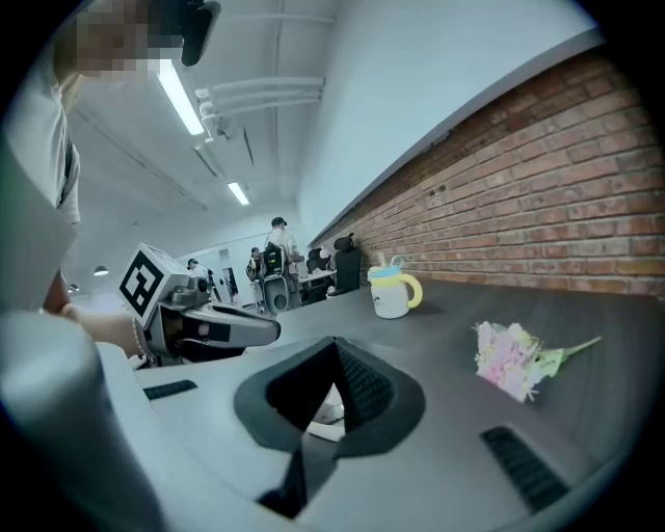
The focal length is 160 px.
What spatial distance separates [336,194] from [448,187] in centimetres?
121.1

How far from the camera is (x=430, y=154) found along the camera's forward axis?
0.646 meters

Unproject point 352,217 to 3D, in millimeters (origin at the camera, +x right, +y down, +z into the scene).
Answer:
(210, -506, 1709)

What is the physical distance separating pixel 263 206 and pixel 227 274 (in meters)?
2.321

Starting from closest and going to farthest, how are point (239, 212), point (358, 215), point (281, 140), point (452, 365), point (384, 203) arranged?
point (452, 365) < point (384, 203) < point (358, 215) < point (281, 140) < point (239, 212)

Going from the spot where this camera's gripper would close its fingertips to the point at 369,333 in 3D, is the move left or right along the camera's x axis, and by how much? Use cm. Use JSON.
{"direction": "right", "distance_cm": 11.0}

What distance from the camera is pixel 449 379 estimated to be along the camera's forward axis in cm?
19.0

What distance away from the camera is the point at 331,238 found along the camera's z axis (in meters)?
2.578

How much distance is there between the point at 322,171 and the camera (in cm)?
184.7

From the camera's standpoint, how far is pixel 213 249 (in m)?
3.981

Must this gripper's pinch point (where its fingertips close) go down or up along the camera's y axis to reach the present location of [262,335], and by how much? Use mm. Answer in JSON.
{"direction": "down", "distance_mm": 23}

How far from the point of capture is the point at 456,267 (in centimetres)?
69.6

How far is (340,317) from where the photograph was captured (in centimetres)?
59.5

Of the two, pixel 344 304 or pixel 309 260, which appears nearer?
pixel 344 304

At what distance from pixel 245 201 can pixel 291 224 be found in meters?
1.458

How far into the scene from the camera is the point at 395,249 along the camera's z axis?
3.800 feet

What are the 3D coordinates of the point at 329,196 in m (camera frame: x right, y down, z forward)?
(-0.050, -0.813, 1.845)

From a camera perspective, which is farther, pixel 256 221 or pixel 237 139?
pixel 256 221

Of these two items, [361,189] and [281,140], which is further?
[281,140]

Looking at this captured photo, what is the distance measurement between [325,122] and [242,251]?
4.004 m

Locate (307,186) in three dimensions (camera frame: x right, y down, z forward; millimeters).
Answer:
(-513, -1458, 2798)

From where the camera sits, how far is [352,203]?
141.5 cm

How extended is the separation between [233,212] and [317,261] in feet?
11.636

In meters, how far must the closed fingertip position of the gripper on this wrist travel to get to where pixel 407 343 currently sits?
0.321

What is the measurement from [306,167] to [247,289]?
358.3 cm

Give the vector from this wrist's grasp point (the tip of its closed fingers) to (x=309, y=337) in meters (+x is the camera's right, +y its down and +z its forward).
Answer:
(-0.075, 0.193, 0.380)

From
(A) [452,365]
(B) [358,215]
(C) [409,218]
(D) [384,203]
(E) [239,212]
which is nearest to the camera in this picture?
(A) [452,365]
